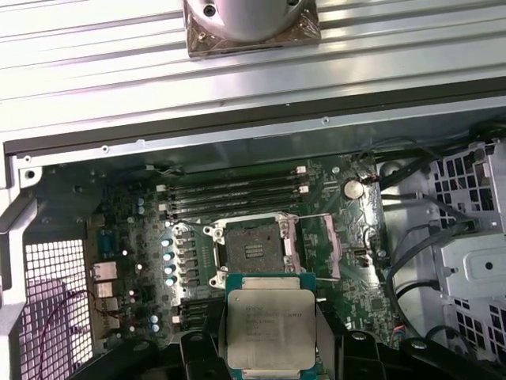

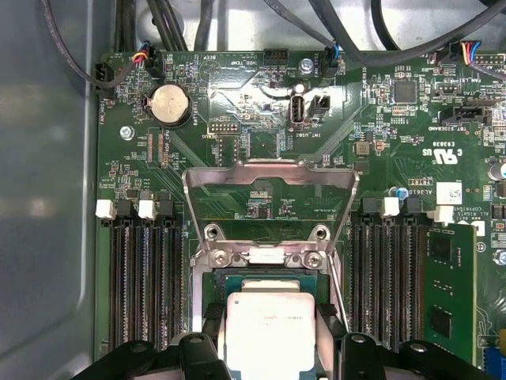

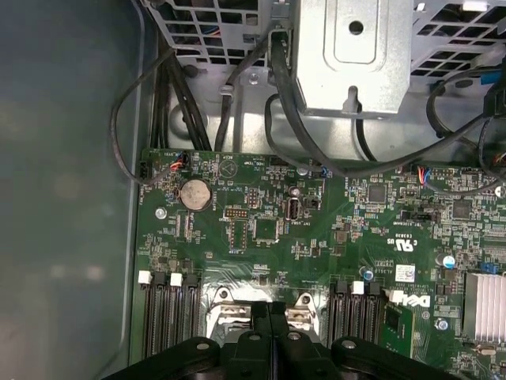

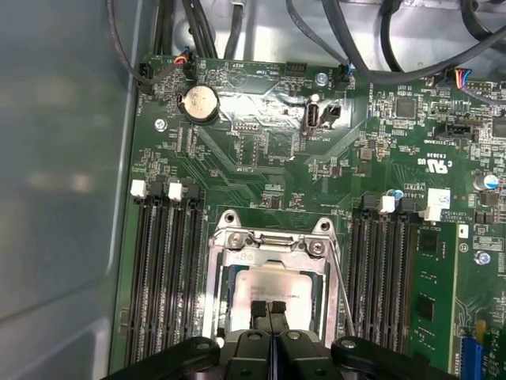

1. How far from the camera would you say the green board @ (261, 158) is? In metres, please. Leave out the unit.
0.187
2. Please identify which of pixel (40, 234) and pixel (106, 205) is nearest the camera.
pixel (40, 234)
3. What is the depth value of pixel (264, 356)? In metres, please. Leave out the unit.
0.098
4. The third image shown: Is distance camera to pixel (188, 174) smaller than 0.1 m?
No
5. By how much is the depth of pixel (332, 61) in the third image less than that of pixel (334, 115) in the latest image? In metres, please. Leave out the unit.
0.049
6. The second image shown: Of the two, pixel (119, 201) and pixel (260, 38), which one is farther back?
pixel (260, 38)
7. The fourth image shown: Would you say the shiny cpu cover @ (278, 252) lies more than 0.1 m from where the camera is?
Yes
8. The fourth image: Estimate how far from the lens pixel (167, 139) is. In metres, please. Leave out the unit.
0.188
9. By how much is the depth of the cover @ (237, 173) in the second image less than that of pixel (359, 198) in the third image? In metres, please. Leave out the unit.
0.050
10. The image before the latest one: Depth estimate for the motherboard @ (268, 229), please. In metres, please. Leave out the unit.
0.213
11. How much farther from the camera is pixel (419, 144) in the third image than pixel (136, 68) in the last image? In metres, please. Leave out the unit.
0.041
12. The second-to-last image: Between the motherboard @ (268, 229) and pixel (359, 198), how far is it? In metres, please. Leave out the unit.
0.065
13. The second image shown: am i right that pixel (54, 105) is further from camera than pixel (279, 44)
No
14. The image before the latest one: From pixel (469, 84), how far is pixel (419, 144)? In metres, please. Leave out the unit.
0.055
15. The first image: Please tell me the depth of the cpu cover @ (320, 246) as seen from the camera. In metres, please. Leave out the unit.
0.334
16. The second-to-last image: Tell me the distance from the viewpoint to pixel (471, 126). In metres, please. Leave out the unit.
0.191
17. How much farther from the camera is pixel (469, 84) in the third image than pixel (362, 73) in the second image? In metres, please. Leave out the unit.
0.058
